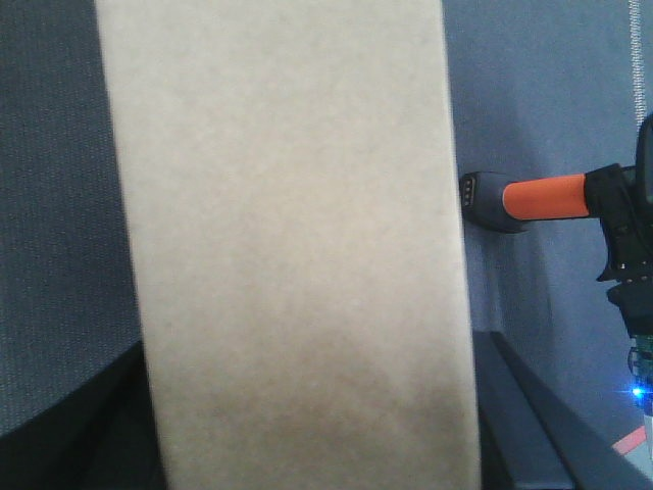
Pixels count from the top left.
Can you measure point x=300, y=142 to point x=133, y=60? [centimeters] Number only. 2.7
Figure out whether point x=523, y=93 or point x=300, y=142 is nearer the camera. point x=300, y=142
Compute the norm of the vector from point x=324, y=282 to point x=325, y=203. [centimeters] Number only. 1.1
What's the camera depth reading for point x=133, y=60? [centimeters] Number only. 7.3
